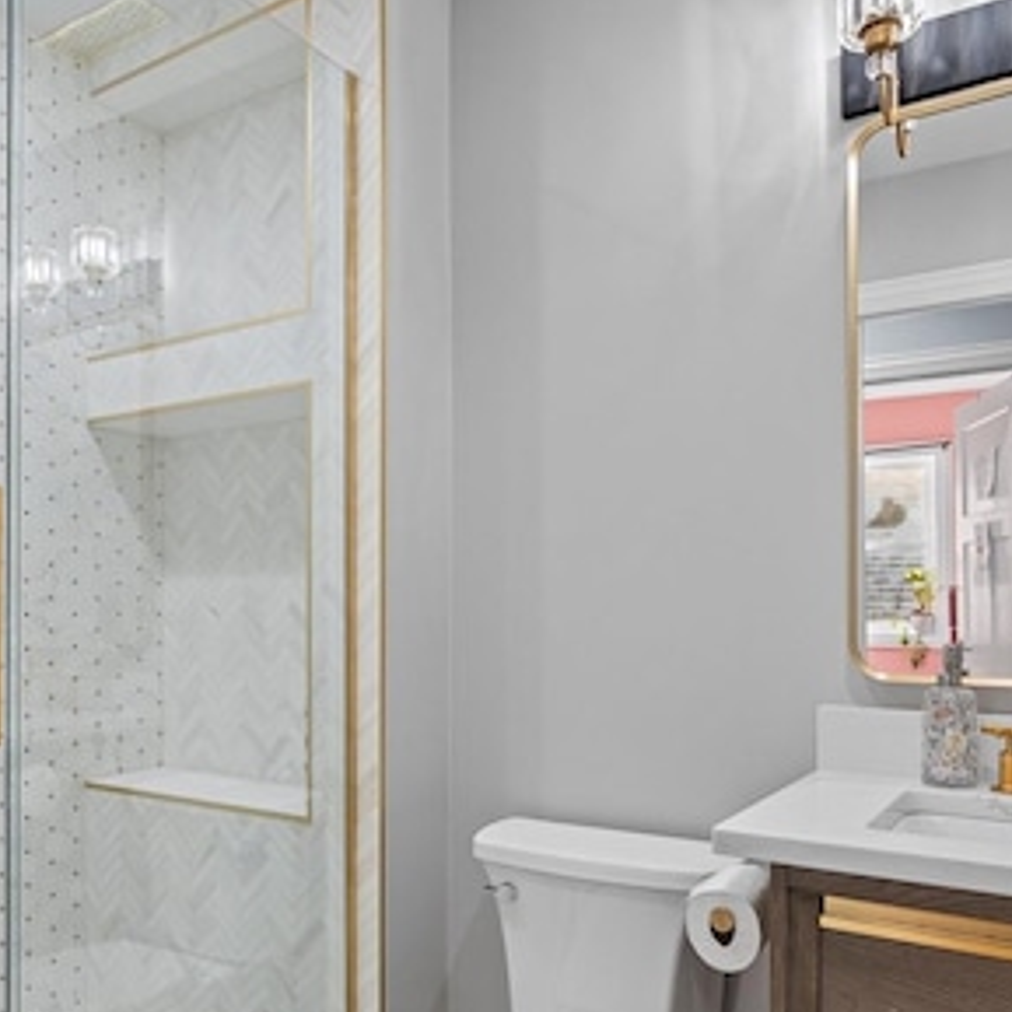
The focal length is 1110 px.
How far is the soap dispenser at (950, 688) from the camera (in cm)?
163.7
